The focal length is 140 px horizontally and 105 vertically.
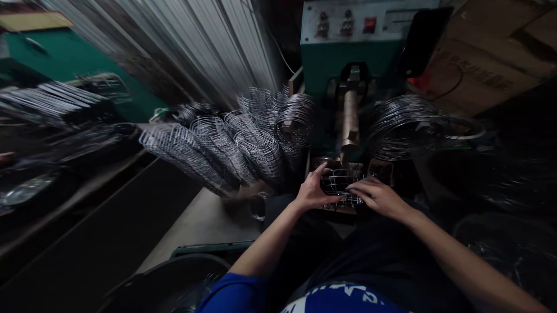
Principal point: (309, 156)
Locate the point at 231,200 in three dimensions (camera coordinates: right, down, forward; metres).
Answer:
(-0.606, 0.461, 1.064)

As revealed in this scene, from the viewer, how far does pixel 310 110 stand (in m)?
0.497

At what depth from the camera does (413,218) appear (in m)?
0.261

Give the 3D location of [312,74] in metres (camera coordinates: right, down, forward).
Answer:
(0.011, -0.376, 0.472)

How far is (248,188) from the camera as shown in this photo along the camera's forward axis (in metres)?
1.115

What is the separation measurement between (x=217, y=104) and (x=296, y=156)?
1197 mm

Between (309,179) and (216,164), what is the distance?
0.738 m

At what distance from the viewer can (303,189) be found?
1.159ft

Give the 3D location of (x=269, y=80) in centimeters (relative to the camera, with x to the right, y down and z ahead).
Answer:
(-31.8, -81.7, 110.8)

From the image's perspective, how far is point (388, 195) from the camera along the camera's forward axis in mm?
275

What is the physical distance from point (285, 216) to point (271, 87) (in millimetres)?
1319

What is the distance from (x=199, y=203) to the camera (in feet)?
3.530

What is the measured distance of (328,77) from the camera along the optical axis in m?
0.463

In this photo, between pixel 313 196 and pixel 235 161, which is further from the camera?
pixel 235 161

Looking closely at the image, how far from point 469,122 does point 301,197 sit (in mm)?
1092

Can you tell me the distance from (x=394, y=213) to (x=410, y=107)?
1.280ft

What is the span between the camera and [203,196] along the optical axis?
1095 millimetres

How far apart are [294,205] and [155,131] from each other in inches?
29.18

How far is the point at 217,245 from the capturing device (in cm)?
60.2
